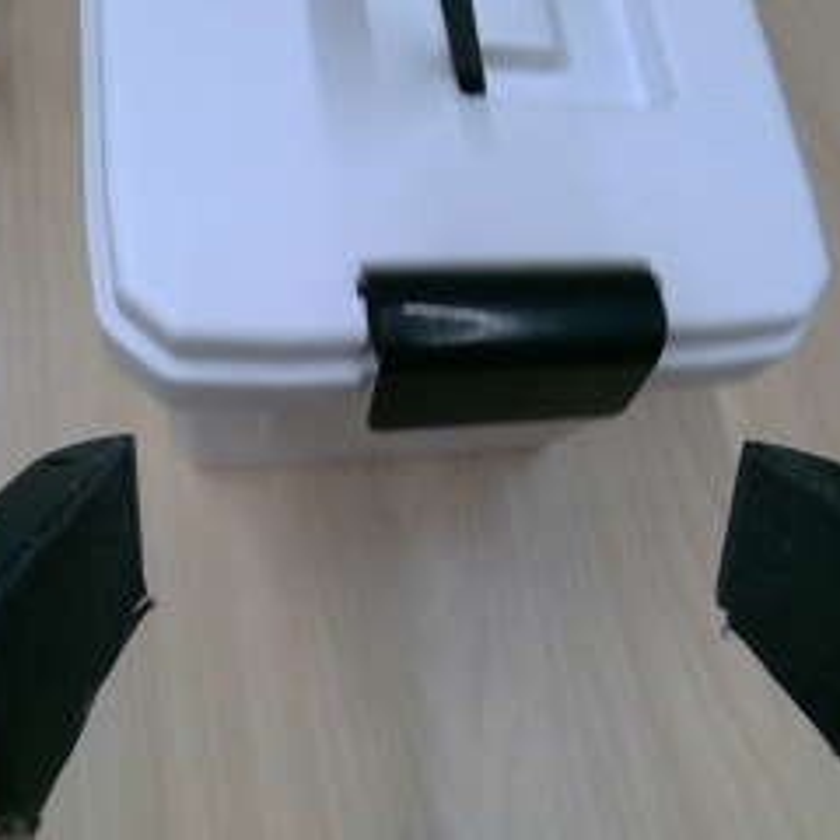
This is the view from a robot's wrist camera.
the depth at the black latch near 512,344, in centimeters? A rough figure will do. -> 16 centimeters
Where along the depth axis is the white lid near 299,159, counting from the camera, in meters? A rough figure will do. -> 0.17 meters
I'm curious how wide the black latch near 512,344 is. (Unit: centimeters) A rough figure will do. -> 4 centimeters
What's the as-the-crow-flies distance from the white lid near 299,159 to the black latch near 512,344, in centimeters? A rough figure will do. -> 6 centimeters
